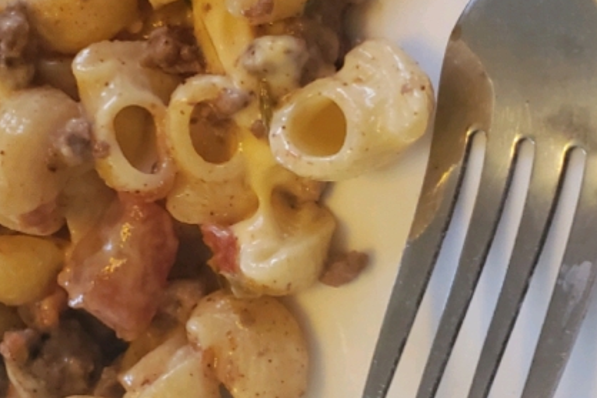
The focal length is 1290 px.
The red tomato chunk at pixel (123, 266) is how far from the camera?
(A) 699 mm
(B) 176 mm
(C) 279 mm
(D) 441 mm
B
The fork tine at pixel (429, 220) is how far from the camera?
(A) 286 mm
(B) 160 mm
B
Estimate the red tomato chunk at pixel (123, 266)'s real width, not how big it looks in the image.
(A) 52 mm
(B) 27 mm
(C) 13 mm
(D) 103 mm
C
